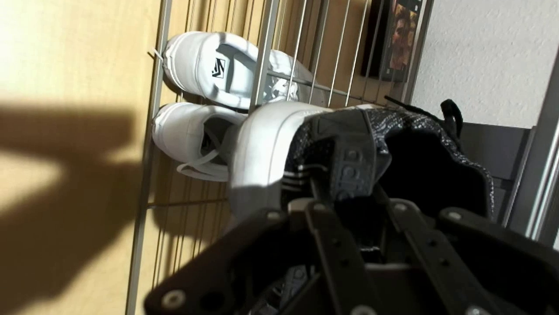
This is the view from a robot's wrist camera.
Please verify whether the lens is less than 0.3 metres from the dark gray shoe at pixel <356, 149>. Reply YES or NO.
YES.

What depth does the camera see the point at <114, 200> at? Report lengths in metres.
Approximately 0.433 metres.

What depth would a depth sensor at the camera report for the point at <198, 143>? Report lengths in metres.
0.376 metres, roughly.

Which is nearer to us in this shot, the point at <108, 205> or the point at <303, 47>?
Pretty sure it's the point at <108, 205>.

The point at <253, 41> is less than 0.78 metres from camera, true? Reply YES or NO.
YES.

